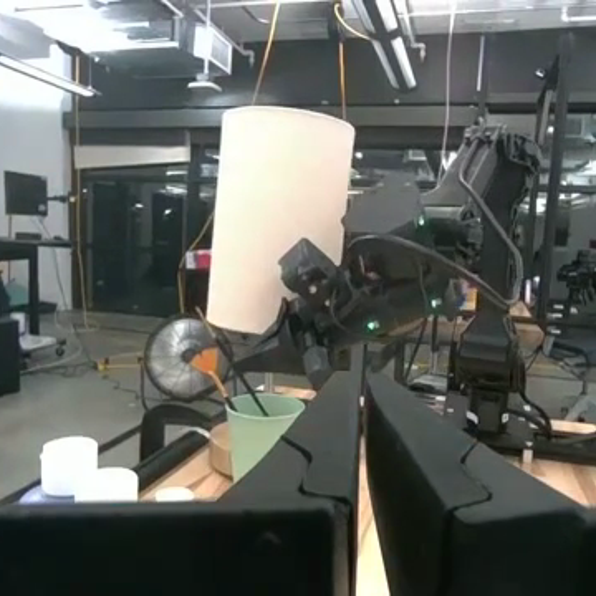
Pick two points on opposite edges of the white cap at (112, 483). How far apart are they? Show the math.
Actual size ≈ 2.8 cm
Opposite edges: (76, 485), (137, 483)
Apparent size = √((137 − 76)² + (485 − 483)²) = 61 px
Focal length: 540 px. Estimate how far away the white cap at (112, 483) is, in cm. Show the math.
Depth = focal length × actual size ÷ apparent size = 540 × 2.8 ÷ 61 = 24.8 cm
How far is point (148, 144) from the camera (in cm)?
490.0
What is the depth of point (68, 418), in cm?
309.9
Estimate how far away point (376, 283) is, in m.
0.462
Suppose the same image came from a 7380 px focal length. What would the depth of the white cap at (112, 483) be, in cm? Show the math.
Depth = focal length × actual size ÷ apparent size = 7380 × 2.8 ÷ 61 = 338.8 cm
